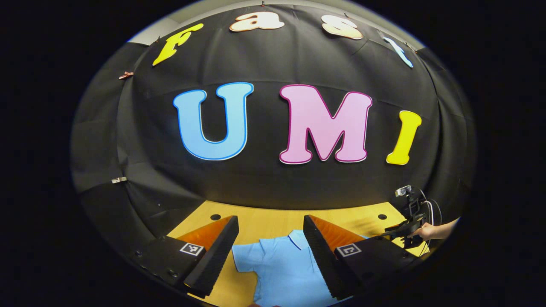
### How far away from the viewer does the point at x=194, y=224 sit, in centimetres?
Approximately 46.9 centimetres.

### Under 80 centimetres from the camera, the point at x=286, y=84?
yes

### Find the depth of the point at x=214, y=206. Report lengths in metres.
I'd estimate 0.646 metres.

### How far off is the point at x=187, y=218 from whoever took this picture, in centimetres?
Around 50.0 centimetres.

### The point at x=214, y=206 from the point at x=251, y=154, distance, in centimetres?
42.8 centimetres

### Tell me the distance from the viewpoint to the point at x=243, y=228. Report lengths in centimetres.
The point at x=243, y=228 sits about 50.0 centimetres away.

